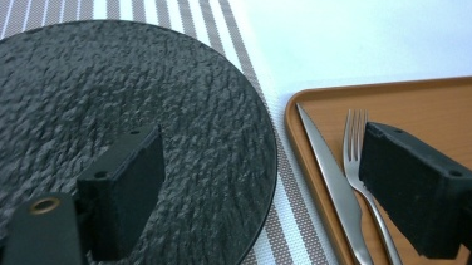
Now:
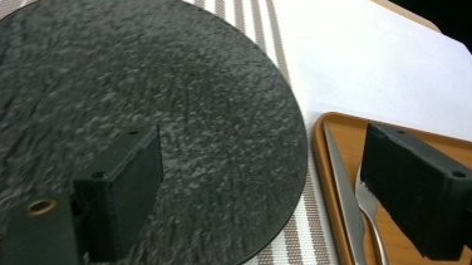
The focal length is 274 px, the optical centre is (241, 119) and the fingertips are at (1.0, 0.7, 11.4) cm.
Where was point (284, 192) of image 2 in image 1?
[254, 198]
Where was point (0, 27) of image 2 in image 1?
out of view
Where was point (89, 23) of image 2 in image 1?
[12, 74]
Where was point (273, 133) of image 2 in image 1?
[235, 135]
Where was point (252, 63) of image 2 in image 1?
[202, 63]
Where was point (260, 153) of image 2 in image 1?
[224, 161]
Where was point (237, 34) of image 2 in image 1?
[179, 37]
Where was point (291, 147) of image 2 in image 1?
[257, 145]
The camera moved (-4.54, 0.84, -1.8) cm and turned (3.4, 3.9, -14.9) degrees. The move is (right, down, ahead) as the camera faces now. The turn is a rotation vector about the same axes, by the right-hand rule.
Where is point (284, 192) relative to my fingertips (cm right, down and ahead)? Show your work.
Same point in image 1: (254, 198)
Lens distortion: small
With the camera's turn undone = (254, 198) rotated by (-3.4, -3.9, 14.9) degrees = (212, 214)
Parallax in x = 212 - 284 = -72 px
Pixels from centre = 212 - 241 = -29 px
Depth = (focal length × move right - pixels from centre × move ahead) / parallax = (274 × (-4.54) - (-29) × (-1.8)) / (-72) = (-1243.96 - 52.2) / (-72) = -1296.16 / (-72) = 18.0 cm
Right of the camera = (x - centre x) × depth / focal length = (284 - 241) × 18.0 / 274 = 2.8 cm
Down from the camera = (y - centre y) × depth / focal length = (192 - 119) × 18.0 / 274 = 4.8 cm
From the fingertips = (right, down, depth) - fingertips = (2.8, 4.8, 18.0) - (1.0, 0.7, 11.4) = (1.8, 4.1, 6.6) cm
Would the fingertips close on that exact spot? no
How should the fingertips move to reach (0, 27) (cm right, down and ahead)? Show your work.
Same point in image 1: out of view, so can't triangulate
Depth ≈ 15.9 cm
Right of the camera = (x - centre x) × depth / focal length = (0 - 241) × 15.9 / 274 = -14.0 cm
Down from the camera = (y - centre y) × depth / focal length = (27 - 119) × 15.9 / 274 = -5.3 cm
From the fingertips = (right, down, depth) - fingertips = (-14.0, -5.3, 15.9) - (1.0, 0.7, 11.4) = (-15.0, -6.0, 4.5) cm
Would the fingertips close on that exact spot? no
